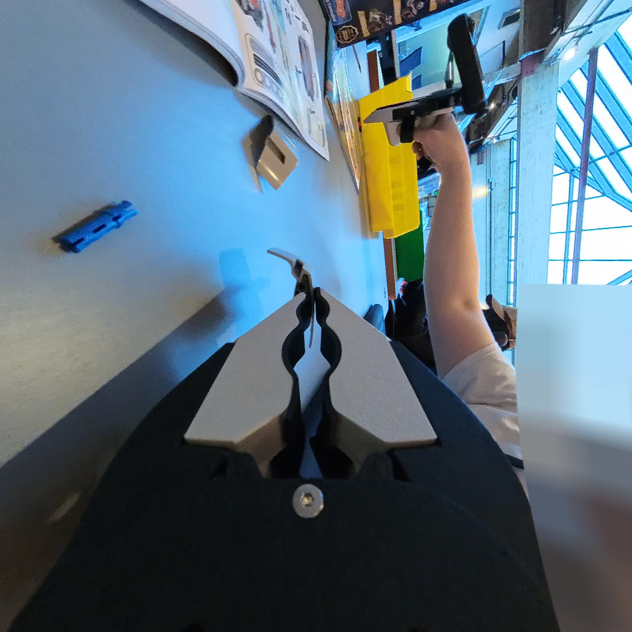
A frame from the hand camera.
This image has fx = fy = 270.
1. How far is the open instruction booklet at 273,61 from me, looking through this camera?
It's about 17.3 centimeters away.
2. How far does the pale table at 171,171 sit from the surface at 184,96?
About 3.8 centimeters, straight-line.
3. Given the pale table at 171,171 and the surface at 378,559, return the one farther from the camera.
The pale table at 171,171 sits farther back.
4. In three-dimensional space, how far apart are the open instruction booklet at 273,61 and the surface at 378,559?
Around 24.6 centimeters, point to point.
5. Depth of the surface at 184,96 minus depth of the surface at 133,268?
2.5 centimeters.
